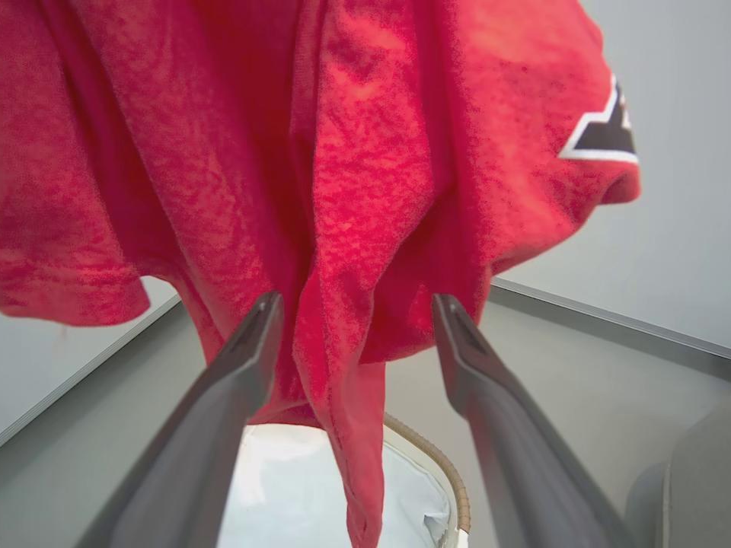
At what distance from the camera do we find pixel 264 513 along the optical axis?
0.412m

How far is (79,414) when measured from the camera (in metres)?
0.568

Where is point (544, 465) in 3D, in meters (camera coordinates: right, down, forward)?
(0.030, 0.032, 0.063)

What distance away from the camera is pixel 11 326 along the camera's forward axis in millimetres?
433

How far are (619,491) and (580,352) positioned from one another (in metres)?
0.228

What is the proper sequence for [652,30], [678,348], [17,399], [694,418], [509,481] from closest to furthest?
1. [509,481]
2. [652,30]
3. [17,399]
4. [694,418]
5. [678,348]

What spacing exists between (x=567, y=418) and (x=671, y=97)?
0.439 meters

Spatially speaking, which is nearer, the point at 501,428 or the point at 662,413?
the point at 501,428

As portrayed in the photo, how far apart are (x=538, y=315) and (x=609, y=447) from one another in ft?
0.834

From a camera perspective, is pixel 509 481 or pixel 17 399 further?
pixel 17 399

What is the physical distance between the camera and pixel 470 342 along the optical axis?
0.295 feet

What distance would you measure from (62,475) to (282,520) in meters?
0.350

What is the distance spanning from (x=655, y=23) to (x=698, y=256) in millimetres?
301

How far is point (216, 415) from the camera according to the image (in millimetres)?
71

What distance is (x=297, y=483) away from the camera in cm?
43.2

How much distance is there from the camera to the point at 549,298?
653mm

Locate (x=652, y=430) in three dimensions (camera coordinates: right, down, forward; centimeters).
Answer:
(41.3, 22.6, 55.0)

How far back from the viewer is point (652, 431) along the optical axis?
550 mm

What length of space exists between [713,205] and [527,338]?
0.324 meters

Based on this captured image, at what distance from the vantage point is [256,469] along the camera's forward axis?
43.9 cm

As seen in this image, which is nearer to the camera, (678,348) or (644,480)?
(644,480)

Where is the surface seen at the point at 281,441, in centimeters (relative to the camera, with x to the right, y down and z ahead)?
(-9.9, 19.8, 43.5)

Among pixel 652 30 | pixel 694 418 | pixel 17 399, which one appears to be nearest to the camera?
pixel 652 30
